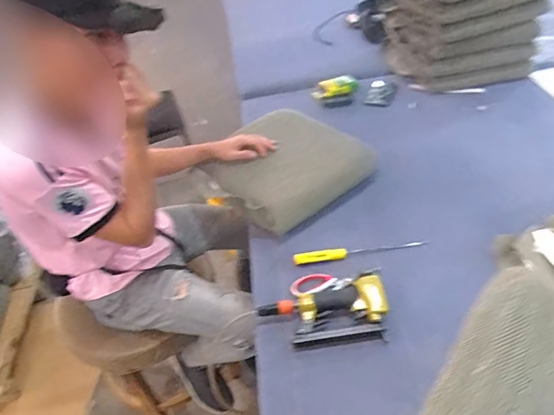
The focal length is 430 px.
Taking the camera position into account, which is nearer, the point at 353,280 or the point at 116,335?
the point at 353,280

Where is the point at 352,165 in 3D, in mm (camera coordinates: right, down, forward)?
(207, -116, 1180)

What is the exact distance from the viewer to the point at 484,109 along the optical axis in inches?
55.12

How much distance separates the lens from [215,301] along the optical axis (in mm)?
1066

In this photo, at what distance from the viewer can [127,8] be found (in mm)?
712

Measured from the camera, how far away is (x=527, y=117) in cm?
134.1

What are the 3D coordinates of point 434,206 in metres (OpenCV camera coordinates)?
(0.419, -0.004, 1.148)

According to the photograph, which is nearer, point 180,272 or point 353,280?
point 353,280

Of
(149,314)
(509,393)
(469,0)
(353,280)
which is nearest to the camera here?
(509,393)

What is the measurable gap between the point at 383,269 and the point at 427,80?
0.95 meters

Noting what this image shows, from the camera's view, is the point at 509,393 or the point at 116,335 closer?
the point at 509,393

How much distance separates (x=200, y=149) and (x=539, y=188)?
93.2cm

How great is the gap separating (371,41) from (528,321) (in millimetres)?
2043

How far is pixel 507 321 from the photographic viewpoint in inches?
10.81

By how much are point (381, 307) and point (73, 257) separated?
71.2 centimetres

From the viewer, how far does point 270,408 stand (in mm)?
796

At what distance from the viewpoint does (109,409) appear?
1643mm

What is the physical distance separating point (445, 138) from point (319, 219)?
0.52 meters

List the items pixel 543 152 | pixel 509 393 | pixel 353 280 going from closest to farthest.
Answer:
pixel 509 393 < pixel 353 280 < pixel 543 152

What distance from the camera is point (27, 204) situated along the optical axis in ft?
2.74

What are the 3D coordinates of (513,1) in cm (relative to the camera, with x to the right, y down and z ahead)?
(77.9, -68.1, 142.9)

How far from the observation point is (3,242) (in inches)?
87.82

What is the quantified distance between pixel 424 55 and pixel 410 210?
70.5cm
